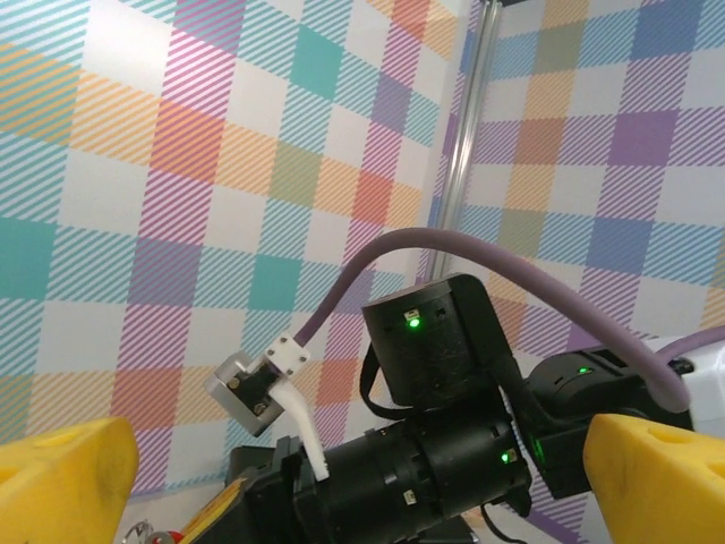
Q: For this photo, is the surface at x=685, y=107 or the surface at x=397, y=372 closer to the camera?
1) the surface at x=397, y=372 2) the surface at x=685, y=107
A: 1
Q: Estimate depth: the surface at x=242, y=462.
1) 60cm 2) 37cm
A: 1
Q: what depth is the surface at x=111, y=129 at
1) 52cm 2) 93cm
A: 1
Q: The surface at x=168, y=185 is how far from the camera?
1) 319cm 2) 181cm 3) 58cm 4) 102cm
A: 3
Q: please estimate depth for the surface at x=397, y=367
1) 129cm 2) 41cm 3) 24cm 4) 73cm
A: 3
